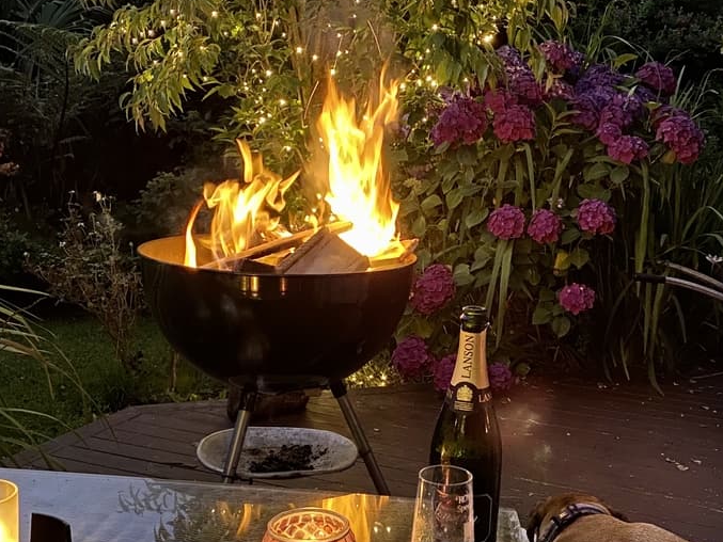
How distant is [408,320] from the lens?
398 centimetres

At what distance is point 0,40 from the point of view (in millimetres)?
7226

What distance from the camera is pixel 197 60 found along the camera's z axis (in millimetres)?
3710

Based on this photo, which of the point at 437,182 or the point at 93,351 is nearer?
the point at 437,182

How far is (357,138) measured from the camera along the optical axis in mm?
2860

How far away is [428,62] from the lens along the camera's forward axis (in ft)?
10.7

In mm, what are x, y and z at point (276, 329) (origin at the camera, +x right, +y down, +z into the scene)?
(-208, 145, 2203)

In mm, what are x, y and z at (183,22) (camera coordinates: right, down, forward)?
(-689, -966, 3613)

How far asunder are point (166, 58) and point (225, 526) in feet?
8.89

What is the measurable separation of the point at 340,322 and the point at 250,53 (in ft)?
6.68

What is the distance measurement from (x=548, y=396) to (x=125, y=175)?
418cm

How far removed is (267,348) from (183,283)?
0.86ft

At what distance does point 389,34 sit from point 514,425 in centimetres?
167

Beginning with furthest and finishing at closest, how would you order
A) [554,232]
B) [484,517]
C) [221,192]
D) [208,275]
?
[554,232] → [221,192] → [208,275] → [484,517]

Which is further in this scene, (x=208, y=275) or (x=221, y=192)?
(x=221, y=192)

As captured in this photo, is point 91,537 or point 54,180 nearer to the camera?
point 91,537

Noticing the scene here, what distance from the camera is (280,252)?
8.26 ft

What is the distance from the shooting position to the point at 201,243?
2.65 metres

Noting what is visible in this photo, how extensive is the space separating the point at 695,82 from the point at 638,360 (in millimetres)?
3331

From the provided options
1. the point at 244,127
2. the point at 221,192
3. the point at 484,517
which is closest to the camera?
the point at 484,517

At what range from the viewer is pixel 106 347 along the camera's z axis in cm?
518

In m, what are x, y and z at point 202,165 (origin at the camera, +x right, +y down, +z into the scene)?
(-1.11, -0.73, 6.44)

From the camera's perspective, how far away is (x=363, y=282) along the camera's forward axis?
223 centimetres
